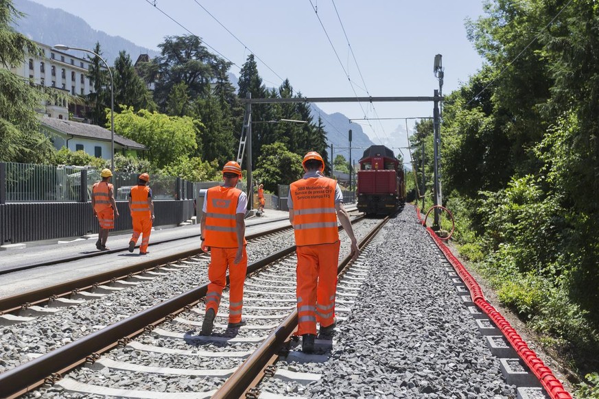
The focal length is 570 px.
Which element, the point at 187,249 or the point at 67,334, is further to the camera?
the point at 187,249

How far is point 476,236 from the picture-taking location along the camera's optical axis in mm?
22922

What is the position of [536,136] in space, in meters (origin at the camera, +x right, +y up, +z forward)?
(8.42, 2.26, 20.39)

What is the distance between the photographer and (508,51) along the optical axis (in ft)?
74.2

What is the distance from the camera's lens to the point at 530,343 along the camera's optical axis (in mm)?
7098

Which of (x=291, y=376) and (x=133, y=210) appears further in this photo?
(x=133, y=210)

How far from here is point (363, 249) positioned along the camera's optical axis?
1564 cm

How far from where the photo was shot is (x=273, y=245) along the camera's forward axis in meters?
16.7

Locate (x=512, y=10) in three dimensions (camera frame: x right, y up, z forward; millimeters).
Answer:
(11044, 9783, 29672)

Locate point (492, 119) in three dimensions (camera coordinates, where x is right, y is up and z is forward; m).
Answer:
(8.16, 3.38, 24.27)

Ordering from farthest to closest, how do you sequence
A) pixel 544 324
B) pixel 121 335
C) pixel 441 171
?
pixel 441 171
pixel 544 324
pixel 121 335

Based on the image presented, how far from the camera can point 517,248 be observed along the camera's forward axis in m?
13.8

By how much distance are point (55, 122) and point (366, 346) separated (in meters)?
55.6

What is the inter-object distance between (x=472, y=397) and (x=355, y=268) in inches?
292

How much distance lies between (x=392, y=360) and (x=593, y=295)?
535cm

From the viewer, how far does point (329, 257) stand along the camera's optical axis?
5.99 metres

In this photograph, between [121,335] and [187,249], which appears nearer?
[121,335]

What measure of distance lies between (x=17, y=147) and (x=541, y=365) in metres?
25.0

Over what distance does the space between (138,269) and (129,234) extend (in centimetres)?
1213

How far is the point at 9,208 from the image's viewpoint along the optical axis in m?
16.1

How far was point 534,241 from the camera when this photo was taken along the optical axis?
42.7ft

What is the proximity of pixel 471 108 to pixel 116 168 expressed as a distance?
1011 inches

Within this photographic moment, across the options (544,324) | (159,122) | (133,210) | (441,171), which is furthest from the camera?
(159,122)
